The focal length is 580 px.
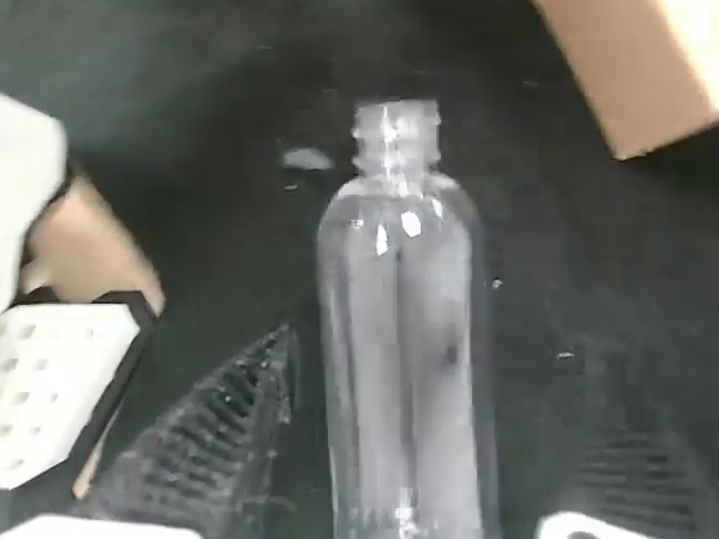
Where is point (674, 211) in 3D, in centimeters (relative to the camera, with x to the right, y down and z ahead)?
(9.3, -1.7, 17.5)

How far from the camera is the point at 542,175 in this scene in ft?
0.58

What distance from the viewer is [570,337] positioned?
17.5 cm

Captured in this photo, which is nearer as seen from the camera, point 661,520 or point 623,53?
point 661,520

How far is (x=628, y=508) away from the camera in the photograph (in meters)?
0.08

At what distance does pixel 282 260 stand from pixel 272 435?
79 millimetres

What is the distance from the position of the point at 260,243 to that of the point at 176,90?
0.06 meters

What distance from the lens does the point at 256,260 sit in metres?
0.18

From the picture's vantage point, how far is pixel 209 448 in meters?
0.10

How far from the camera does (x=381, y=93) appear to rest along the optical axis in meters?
0.18

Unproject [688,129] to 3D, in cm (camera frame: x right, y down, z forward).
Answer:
(7.5, -3.2, 13.5)

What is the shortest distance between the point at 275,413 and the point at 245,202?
86mm

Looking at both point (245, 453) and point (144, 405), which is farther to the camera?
point (144, 405)

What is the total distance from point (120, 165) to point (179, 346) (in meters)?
0.06

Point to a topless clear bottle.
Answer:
(398, 296)

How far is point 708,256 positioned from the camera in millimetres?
174

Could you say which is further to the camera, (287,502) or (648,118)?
(287,502)

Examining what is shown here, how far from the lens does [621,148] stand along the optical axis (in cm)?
17.1
